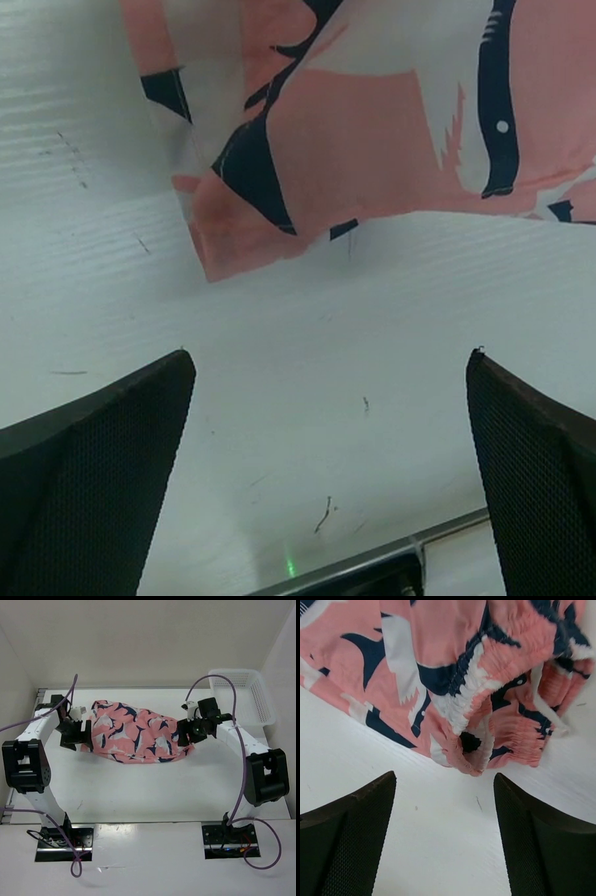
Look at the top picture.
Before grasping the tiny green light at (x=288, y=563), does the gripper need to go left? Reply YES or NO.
YES
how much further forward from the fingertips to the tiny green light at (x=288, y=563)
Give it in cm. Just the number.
0.6
